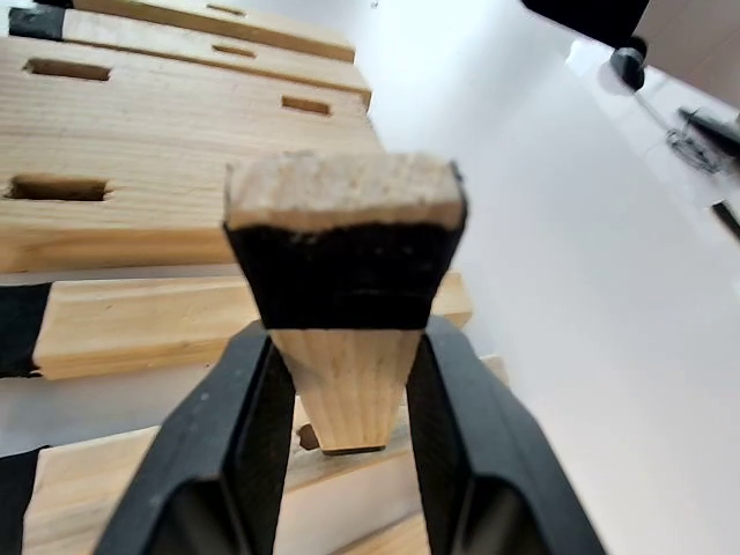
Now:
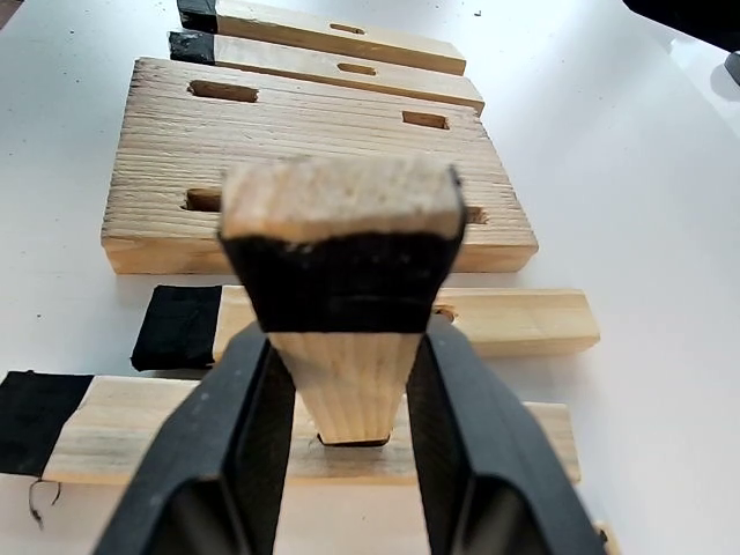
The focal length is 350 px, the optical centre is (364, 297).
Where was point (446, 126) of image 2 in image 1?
[329, 113]
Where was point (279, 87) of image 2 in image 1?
[137, 66]
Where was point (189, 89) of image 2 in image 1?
[25, 67]
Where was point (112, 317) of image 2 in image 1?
out of view
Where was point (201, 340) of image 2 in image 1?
[21, 344]
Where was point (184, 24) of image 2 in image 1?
[40, 4]
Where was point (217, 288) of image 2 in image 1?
[46, 285]
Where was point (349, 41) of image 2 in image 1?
[227, 23]
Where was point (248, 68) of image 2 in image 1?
[102, 46]
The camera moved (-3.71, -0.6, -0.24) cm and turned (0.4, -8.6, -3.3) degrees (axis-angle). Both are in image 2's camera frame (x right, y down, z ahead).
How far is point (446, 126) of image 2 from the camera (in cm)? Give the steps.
Match in image 1: (329, 113)
Lens distortion: small
Without the rotation = (329, 113) rotated by (-0.4, 8.6, 3.3) degrees = (392, 116)
Parallax in x = 392 − 446 = -54 px
Pixels from centre = 392 − 364 = 28 px
Depth = (focal length × move right − pixels from centre × move ahead) ÷ parallax = (350 × (-3.71) − 28 × (-0.24)) ÷ (-54) = (-1298.5 − (-6.72)) ÷ (-54) = -1291.78 ÷ (-54) = 23.9 cm
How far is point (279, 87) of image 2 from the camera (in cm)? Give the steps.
Match in image 1: (137, 66)
Lens distortion: small
Without the rotation = (137, 66) rotated by (-0.4, 8.6, 3.3) degrees = (218, 77)
Parallax in x = 218 − 279 = -61 px
Pixels from centre = 218 − 364 = -146 px
Depth = (focal length × move right − pixels from centre × move ahead) ÷ parallax = (350 × (-3.71) − (-146) × (-0.24)) ÷ (-61) = (-1298.5 − 35.04) ÷ (-61) = -1333.54 ÷ (-61) = 21.9 cm
